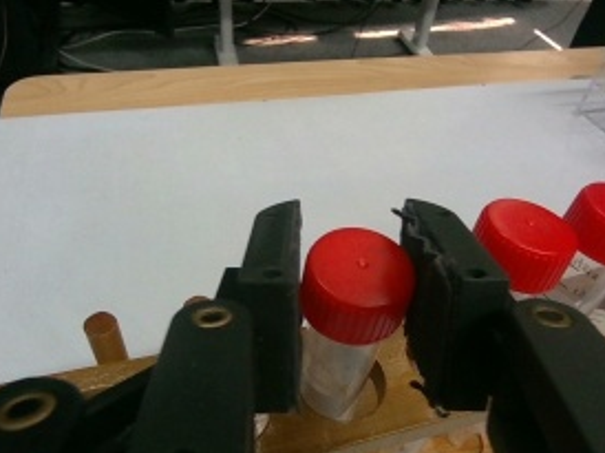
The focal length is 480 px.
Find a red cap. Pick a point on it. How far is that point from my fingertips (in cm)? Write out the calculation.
Where the fingertips would meet: at (347, 258), depth ~ 11.4 cm
Red cap: at (356, 286), depth ~ 8.7 cm
Ahead = object depth - fingertip depth = 8.7 - 11.4 = -2.7 cm
Right of the fingertips ~ -0.1 cm
Down from the fingertips ~ 0.3 cm
Straight-line distance = sqrt(ahead**2 + right**2 + down**2) = sqrt((-2.7)**2 + (-0.1)**2 + 0.3**2) = 2.7 cm
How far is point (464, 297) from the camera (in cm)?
7.2
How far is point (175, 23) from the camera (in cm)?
188.4
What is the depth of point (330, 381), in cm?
9.7
